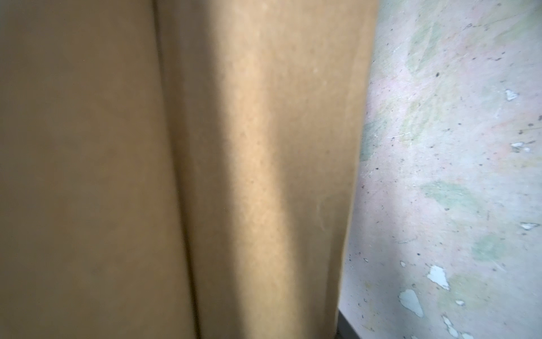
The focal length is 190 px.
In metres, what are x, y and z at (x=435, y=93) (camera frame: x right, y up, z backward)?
(0.138, 0.069, -0.152)

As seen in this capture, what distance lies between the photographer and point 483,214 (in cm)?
13.3

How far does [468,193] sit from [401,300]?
10.7cm

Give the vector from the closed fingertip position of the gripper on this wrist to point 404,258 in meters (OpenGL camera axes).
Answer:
(0.133, -0.013, -0.083)

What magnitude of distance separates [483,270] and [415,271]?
44 millimetres

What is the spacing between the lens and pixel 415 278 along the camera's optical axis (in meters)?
0.170

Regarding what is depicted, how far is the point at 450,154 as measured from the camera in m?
0.147

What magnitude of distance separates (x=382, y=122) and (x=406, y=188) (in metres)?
0.063

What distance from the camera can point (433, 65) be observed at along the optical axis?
0.500 ft

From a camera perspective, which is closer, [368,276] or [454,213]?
[454,213]

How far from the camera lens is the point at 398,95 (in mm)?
174

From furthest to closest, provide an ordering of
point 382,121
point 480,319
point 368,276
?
1. point 368,276
2. point 382,121
3. point 480,319

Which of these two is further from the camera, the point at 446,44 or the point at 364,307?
the point at 364,307

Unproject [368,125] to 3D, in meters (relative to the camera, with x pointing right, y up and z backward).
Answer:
(0.110, 0.058, -0.199)

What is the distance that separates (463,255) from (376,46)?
0.187 m

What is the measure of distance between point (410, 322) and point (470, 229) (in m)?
0.097

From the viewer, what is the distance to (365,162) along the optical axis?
204mm

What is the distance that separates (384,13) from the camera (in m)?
0.181

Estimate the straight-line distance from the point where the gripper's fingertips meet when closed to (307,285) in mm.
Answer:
51

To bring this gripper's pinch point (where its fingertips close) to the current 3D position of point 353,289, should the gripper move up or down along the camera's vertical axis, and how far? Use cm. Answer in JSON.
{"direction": "down", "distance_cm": 6.4}

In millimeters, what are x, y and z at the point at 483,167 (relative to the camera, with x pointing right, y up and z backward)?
(154, 12, -132)

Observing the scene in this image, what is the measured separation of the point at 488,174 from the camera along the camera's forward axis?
0.130m

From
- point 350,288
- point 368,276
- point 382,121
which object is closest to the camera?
point 382,121

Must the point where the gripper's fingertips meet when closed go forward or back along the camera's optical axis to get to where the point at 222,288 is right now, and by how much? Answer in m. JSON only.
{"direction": "back", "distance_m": 0.044}

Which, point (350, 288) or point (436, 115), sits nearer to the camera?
point (436, 115)

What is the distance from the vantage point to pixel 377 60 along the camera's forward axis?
188mm

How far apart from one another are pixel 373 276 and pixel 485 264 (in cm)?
8.9
